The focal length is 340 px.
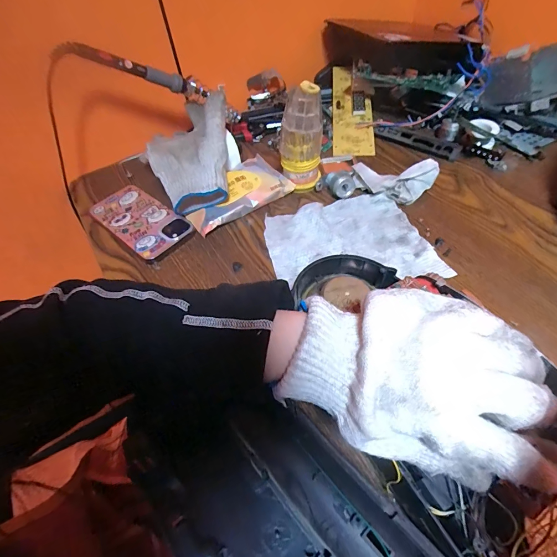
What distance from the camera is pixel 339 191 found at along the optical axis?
1.375ft

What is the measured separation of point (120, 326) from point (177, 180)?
210 mm

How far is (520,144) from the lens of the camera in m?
0.46

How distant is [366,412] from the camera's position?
179mm

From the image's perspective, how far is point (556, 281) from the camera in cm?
33.8

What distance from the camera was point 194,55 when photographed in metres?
0.50

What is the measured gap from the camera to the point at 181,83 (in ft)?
1.45

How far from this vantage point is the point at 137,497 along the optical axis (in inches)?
15.61

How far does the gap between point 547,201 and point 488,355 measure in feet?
1.09

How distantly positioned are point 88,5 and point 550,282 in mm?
480

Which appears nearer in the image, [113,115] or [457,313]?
[457,313]

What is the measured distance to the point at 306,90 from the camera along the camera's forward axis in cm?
36.5

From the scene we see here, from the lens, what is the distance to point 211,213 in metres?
0.41

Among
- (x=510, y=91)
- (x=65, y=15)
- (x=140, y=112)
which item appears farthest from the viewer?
(x=140, y=112)

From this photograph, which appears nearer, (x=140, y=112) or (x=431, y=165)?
(x=431, y=165)

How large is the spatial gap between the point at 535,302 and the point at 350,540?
0.28m

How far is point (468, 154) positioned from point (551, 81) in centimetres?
17.0

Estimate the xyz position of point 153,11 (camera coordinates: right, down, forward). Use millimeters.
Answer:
(-113, -241, 309)

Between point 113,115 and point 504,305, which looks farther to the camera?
point 113,115

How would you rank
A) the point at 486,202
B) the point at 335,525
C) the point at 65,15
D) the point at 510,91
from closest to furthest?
the point at 335,525, the point at 65,15, the point at 486,202, the point at 510,91

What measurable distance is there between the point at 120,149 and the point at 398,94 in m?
0.48

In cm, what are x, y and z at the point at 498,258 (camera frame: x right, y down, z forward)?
(23.4, -2.1, 36.3)

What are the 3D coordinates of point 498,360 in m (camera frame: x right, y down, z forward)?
(0.116, 0.043, 0.180)
